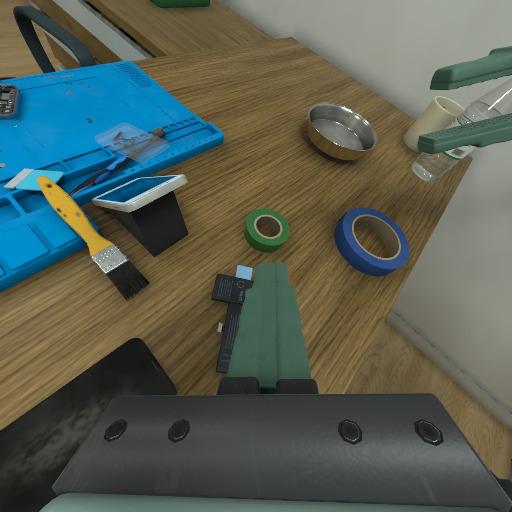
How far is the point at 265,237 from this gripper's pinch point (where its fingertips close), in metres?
0.15

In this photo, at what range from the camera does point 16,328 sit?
0.21 metres

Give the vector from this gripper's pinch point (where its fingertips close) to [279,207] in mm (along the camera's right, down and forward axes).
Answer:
(26, -89, 199)

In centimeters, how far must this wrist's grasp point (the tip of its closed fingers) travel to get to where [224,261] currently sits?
14.1

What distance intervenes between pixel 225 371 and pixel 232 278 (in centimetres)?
10.3

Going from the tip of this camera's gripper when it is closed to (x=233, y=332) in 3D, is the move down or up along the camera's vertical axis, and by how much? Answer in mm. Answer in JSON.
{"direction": "down", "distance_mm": 72}

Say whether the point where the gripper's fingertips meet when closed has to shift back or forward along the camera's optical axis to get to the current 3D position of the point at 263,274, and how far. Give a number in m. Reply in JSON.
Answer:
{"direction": "back", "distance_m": 0.022}

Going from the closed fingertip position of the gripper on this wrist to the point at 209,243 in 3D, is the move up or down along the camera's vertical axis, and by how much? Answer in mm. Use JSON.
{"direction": "up", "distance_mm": 29}

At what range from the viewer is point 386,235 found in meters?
0.38

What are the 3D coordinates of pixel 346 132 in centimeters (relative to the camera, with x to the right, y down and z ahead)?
(19.9, -27.1, 50.5)

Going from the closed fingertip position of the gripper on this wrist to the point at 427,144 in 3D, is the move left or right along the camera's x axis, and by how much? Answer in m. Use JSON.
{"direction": "right", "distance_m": 0.116}

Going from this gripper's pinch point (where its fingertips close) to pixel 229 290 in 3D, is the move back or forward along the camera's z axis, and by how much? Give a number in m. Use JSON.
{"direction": "forward", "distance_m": 0.108}

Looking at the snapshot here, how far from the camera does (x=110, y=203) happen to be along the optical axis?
0.23m

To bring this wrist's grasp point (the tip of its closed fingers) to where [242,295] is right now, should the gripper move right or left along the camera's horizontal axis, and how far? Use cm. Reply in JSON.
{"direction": "left", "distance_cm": 2.8}

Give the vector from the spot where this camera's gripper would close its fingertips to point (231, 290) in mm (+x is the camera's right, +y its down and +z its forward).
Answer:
(-41, 29, 109)

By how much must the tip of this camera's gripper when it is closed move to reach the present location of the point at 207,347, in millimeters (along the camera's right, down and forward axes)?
(-63, 85, 77)

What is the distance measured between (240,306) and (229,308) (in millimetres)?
13

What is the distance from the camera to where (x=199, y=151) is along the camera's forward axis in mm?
379

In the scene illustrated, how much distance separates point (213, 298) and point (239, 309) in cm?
3.3

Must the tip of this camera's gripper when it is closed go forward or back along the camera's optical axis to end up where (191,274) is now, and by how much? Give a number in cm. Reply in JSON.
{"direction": "forward", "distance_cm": 11.2}
